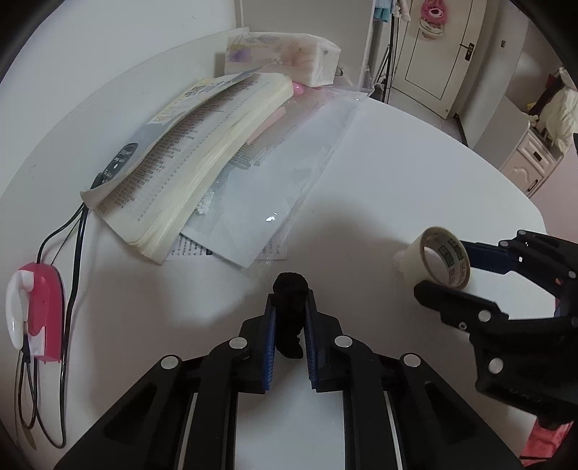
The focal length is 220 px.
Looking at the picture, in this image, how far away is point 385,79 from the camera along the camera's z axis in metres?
0.994

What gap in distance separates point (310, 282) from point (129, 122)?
0.259 meters

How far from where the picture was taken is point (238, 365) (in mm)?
71

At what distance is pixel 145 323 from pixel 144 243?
58 mm

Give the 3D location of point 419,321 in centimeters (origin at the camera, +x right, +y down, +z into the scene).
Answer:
(9.4, 5.2, 13.1)

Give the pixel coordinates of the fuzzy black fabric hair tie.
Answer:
(289, 289)

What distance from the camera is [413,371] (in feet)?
0.192

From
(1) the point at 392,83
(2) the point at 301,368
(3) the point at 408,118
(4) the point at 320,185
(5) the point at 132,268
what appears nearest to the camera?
(2) the point at 301,368

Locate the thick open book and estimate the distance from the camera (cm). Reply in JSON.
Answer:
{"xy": [202, 152], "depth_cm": 15.7}

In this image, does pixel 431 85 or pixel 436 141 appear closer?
pixel 436 141

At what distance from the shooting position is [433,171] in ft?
0.653

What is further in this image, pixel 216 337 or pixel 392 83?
pixel 392 83

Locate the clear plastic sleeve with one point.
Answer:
[289, 174]

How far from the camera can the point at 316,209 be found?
0.173m

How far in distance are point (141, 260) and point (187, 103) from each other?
173mm

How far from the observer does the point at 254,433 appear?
0.099m

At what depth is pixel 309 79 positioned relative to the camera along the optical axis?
201mm

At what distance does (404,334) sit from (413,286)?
0.110 feet

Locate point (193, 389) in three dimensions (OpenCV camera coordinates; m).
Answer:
(-0.035, 0.052, 0.064)

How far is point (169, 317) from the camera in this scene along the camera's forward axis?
131 millimetres
